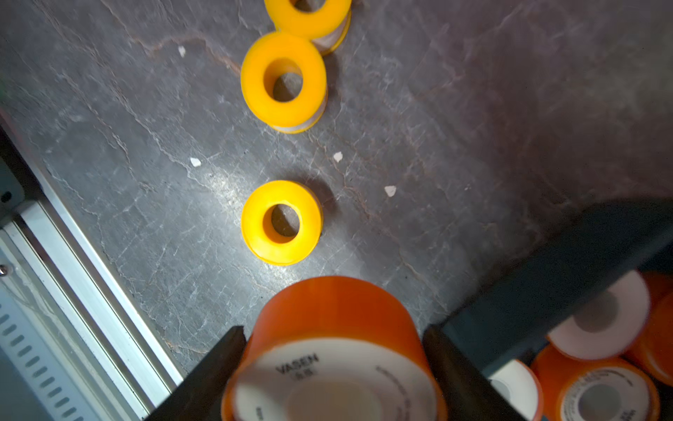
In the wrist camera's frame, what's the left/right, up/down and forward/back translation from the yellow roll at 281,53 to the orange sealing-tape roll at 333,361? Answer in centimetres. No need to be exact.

3 cm to the right, then 14 cm down, then 9 cm back

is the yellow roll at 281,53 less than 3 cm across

no

